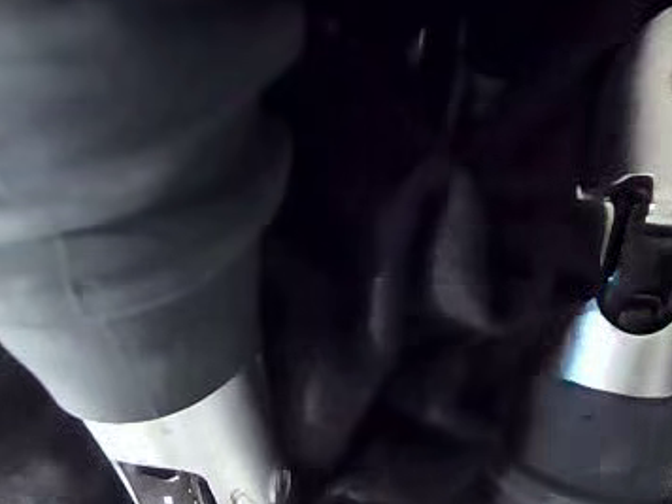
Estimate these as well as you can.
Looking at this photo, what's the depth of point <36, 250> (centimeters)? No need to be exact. I'd say 7 cm.
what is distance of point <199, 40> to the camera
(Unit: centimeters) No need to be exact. Point <199, 40> sits about 7 cm away.
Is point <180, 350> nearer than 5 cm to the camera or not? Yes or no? No
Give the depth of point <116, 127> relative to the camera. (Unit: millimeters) Around 65 mm.
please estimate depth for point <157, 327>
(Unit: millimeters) I'd say 84 mm.
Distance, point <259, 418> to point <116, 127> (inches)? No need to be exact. Estimated: 2 in.
